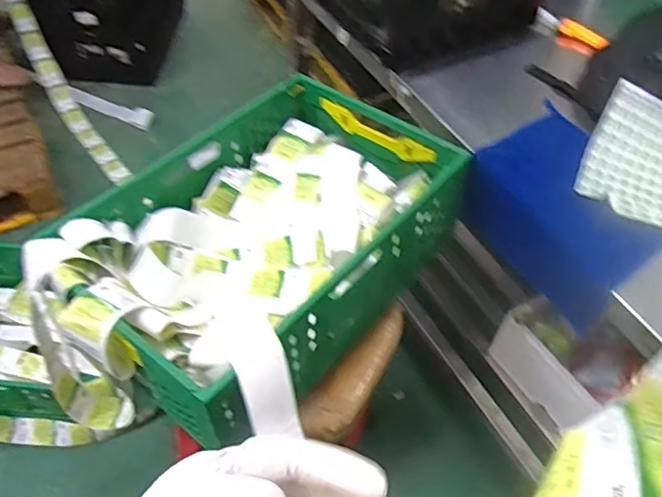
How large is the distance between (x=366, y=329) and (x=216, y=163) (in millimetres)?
436

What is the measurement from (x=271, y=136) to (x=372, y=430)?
0.898 metres

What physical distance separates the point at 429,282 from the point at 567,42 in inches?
25.60

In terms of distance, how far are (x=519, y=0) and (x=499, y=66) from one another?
0.137 metres

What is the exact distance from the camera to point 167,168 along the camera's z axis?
1.032 meters

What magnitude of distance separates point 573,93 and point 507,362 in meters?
0.637

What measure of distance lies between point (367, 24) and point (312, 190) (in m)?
0.347

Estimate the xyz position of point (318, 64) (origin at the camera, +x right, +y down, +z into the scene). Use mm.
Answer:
(-47, -701, 2178)

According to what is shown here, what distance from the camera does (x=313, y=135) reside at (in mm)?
1159

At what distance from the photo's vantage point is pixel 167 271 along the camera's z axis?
1044 mm

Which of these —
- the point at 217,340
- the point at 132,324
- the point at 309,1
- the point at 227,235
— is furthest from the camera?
the point at 309,1

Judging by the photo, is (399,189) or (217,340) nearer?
(217,340)

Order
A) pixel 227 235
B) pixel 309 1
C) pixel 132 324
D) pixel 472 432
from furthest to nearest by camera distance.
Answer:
pixel 472 432
pixel 309 1
pixel 227 235
pixel 132 324

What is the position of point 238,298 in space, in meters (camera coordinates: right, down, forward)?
(-0.163, 0.088, 1.019)

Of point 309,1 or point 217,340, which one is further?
point 309,1

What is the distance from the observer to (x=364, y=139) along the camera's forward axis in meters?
1.162

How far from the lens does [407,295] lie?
149.9cm

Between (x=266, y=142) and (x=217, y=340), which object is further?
(x=266, y=142)

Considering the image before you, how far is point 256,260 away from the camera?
1.075 meters

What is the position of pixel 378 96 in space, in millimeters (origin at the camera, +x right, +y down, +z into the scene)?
(178, -568, 2132)

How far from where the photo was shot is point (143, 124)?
278.3 centimetres

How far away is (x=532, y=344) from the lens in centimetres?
131.4

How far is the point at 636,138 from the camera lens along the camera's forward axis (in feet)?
3.224
